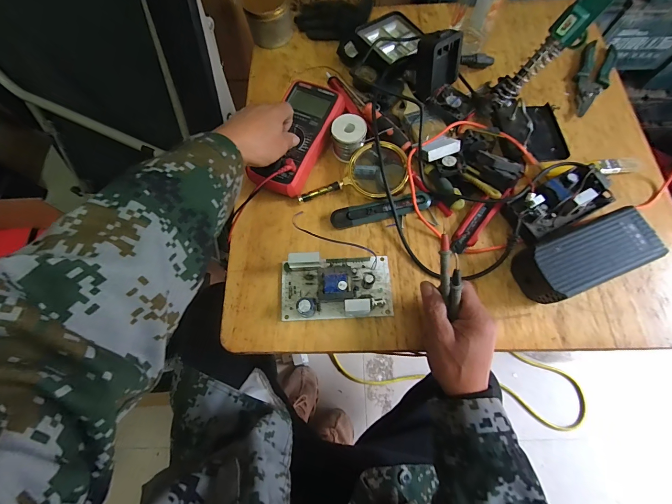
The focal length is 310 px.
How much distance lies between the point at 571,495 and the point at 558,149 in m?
0.885

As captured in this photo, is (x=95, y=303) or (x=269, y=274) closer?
(x=95, y=303)

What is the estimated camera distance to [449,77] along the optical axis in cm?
50.9

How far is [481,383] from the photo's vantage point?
0.336 m

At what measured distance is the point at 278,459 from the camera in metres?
0.331

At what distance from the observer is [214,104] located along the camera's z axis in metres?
0.428

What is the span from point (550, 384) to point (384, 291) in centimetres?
75.1

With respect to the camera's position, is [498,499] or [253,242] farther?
[253,242]

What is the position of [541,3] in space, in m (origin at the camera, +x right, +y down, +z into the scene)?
(0.375, -0.454, 0.560)

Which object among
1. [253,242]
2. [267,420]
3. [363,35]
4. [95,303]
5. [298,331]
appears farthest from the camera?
[363,35]

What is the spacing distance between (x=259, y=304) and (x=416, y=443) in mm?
327

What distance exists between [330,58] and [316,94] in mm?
154

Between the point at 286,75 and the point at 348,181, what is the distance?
0.271 m

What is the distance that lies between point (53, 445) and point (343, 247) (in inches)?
13.46

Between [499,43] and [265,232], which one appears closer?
[265,232]

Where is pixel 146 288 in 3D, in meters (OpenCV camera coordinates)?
(-0.146, 0.028, 0.237)

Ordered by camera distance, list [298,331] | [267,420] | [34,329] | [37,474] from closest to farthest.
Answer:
[37,474] → [34,329] → [267,420] → [298,331]

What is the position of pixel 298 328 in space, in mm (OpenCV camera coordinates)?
(-50, 102, 411)

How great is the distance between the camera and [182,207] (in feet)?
0.917

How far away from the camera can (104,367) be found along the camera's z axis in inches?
7.45

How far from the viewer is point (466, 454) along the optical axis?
30.7cm

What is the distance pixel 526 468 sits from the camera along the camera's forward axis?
0.302m

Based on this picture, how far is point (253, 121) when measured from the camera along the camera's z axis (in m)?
0.360
